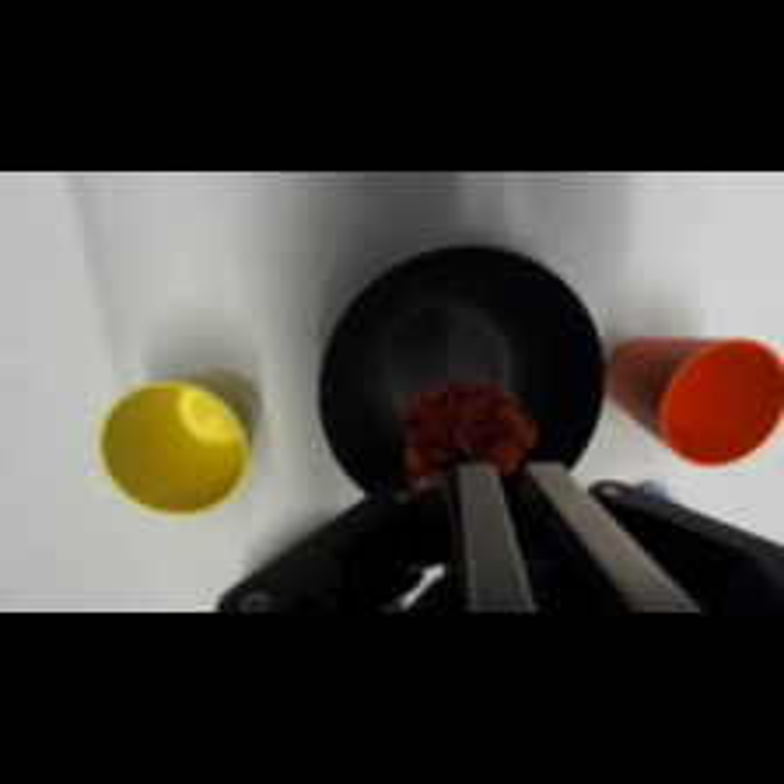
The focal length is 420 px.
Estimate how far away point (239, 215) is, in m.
0.277
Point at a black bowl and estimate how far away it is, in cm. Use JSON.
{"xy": [498, 316], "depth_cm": 29.6}
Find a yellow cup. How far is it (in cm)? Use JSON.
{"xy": [180, 446], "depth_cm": 29.2}
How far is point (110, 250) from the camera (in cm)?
27.6
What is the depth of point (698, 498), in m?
0.358
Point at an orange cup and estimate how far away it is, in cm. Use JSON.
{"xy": [715, 404], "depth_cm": 29.2}
